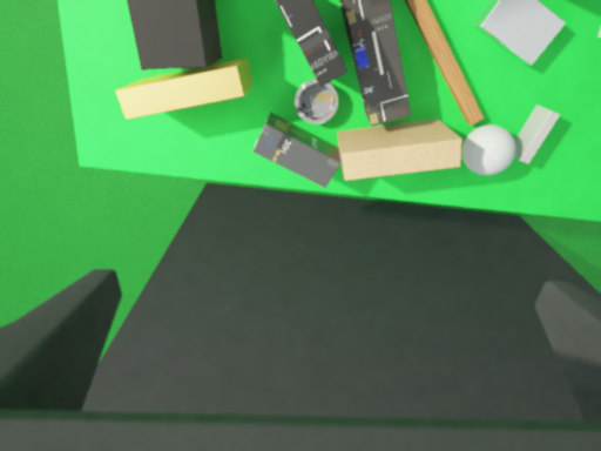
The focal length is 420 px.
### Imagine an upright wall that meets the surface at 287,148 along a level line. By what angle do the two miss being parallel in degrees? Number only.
90

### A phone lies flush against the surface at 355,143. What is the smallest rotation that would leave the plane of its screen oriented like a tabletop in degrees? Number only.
90

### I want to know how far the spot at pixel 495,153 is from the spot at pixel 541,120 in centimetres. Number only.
7

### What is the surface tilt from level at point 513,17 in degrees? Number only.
0

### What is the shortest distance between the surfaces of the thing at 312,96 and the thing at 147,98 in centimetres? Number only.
5

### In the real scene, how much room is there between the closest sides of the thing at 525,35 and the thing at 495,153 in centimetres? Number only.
7

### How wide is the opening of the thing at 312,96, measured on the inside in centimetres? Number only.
4

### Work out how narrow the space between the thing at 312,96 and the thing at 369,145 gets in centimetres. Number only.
2

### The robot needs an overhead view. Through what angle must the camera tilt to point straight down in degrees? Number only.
27

